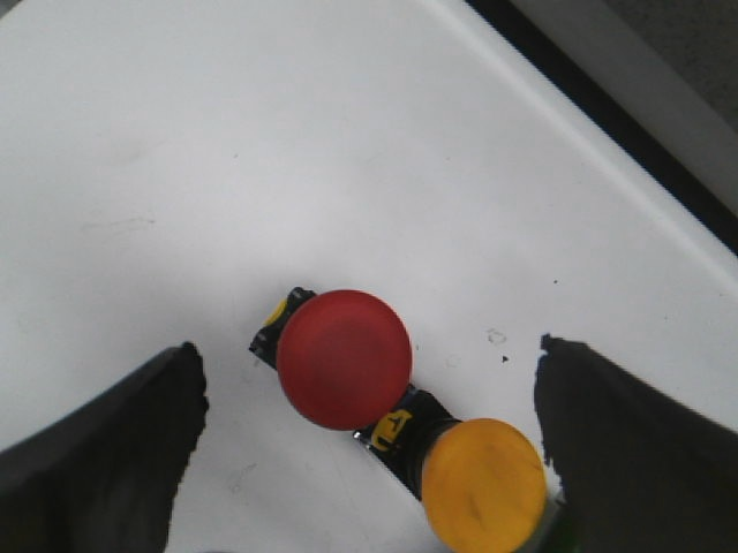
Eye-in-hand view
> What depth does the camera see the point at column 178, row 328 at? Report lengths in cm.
about 21.8 cm
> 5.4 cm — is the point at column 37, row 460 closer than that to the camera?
no
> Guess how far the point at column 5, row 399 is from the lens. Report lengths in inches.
about 7.8 in
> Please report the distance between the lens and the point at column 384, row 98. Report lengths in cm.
about 25.5 cm
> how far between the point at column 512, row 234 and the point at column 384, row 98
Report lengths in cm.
about 8.6 cm
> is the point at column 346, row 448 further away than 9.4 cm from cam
yes
